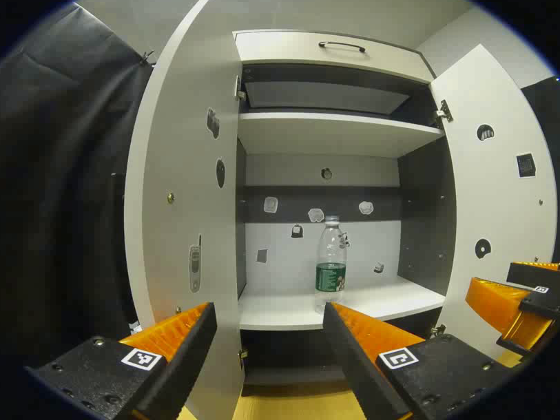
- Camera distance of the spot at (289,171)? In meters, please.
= 0.619
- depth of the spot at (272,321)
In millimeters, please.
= 368
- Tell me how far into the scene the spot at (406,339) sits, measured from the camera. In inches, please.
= 3.2
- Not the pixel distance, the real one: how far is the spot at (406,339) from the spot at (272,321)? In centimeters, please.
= 34.0
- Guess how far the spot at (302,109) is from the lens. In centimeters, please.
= 60.9
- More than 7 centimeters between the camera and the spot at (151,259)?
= yes
